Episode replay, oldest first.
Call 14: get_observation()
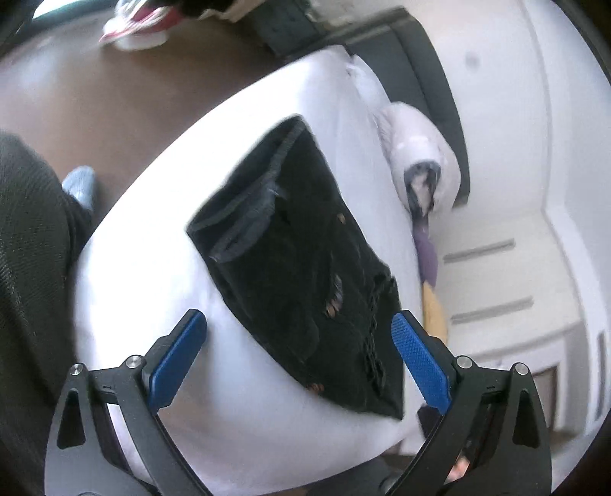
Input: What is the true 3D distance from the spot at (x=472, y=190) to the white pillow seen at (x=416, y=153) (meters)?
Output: 1.90 metres
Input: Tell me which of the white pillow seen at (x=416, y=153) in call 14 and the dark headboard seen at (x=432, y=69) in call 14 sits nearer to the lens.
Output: the white pillow
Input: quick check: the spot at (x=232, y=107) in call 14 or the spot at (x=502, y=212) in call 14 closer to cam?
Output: the spot at (x=232, y=107) in call 14
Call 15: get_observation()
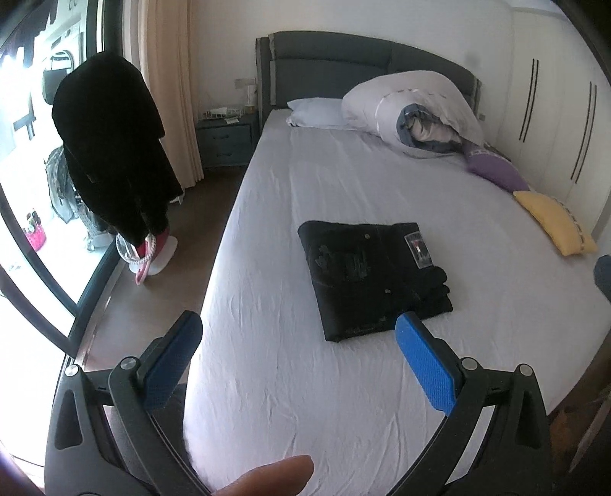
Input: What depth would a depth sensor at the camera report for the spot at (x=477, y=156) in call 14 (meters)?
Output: 1.83 metres
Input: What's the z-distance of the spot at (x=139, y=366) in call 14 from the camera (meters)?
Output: 0.06 metres
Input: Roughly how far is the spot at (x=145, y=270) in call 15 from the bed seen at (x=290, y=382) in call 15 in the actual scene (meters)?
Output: 1.07 metres
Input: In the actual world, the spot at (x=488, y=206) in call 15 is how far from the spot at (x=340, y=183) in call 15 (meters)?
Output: 0.61 metres
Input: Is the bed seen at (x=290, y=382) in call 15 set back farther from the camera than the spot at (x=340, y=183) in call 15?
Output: no
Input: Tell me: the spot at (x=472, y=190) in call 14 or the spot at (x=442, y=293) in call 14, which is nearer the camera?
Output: the spot at (x=472, y=190) in call 14
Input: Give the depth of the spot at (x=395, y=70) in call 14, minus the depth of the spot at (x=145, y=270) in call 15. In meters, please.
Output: 0.31 metres
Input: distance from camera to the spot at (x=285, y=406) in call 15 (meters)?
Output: 0.28 metres
